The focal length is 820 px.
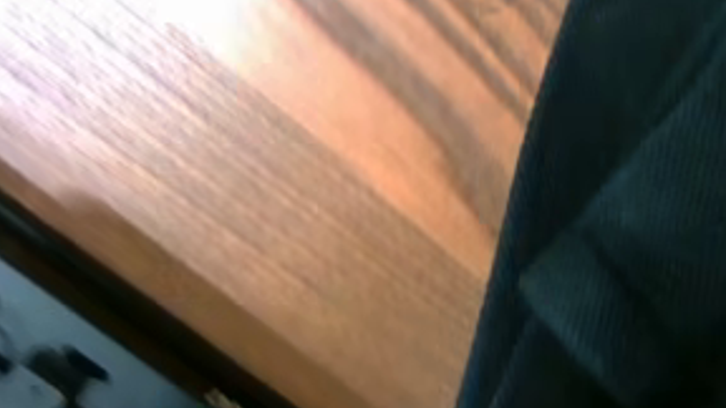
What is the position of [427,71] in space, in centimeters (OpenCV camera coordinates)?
(1.8, -3.4, 21.9)

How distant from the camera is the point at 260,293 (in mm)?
262

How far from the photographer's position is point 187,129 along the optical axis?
24.3 centimetres

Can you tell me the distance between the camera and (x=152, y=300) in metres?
0.273

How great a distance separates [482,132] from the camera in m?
0.222

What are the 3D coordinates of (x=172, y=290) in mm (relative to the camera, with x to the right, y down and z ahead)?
(-59, 28, 269)

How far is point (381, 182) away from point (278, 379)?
0.083 meters

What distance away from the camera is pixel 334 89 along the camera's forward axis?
0.227m

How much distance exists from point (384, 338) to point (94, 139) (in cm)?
10.3

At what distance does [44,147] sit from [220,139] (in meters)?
0.055

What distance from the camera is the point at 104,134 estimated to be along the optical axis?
0.251m

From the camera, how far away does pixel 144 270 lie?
26.9cm

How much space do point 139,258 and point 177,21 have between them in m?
0.078

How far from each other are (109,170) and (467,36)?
0.114m

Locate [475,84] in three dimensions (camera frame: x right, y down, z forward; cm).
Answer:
(3.0, -3.1, 21.7)

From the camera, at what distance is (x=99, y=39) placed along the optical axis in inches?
9.36

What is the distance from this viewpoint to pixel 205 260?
0.858 ft
